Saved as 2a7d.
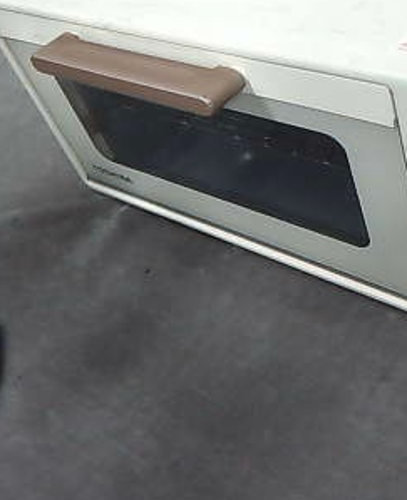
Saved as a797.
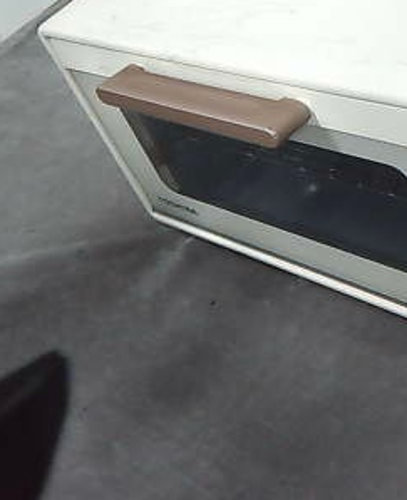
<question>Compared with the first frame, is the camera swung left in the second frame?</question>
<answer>Yes.</answer>
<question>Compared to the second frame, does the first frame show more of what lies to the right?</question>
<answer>Yes.</answer>
